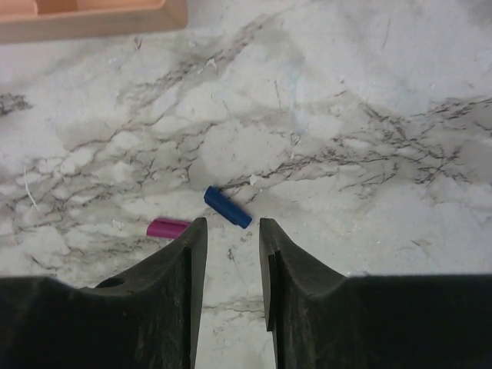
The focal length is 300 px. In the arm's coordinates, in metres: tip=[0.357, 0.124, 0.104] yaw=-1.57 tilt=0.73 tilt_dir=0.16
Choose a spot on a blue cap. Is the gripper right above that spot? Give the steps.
Blue cap: at (216, 200)
Spot straight below the gripper: (252, 191)
Offset right in the image ~ -0.026 m
Offset up in the image ~ -0.006 m
Image right, in the arm's axes = (cos(yaw), sin(yaw)) = (cos(-1.57), sin(-1.57)) = (0.001, -1.000)
Image up, in the arm's axes = (-sin(yaw), cos(yaw)) = (1.000, 0.001)
Move = offset right * image right + offset up * image up = -0.026 * (0.001, -1.000) + (-0.006) * (1.000, 0.001) = (-0.006, 0.026) m
Goal = tip + move = (0.357, 0.124) + (-0.006, 0.026) = (0.351, 0.150) m
Distance to move = sqrt((-0.006)**2 + 0.026**2) = 0.027 m
Lined up (within 0.02 m)? 0.027 >= 0.02, so no
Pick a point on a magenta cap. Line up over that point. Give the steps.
Magenta cap: at (163, 227)
Spot straight below the gripper: (252, 191)
Offset right in the image ~ -0.071 m
Offset up in the image ~ -0.029 m
Image right, in the arm's axes = (cos(yaw), sin(yaw)) = (cos(-1.57), sin(-1.57)) = (0.001, -1.000)
Image up, in the arm's axes = (-sin(yaw), cos(yaw)) = (1.000, 0.001)
Move = offset right * image right + offset up * image up = -0.071 * (0.001, -1.000) + (-0.029) * (1.000, 0.001) = (-0.029, 0.071) m
Goal = tip + move = (0.357, 0.124) + (-0.029, 0.071) = (0.328, 0.195) m
Distance to move = sqrt((-0.029)**2 + 0.071**2) = 0.077 m
Lined up before the move (within 0.02 m)? 0.077 >= 0.02, so no
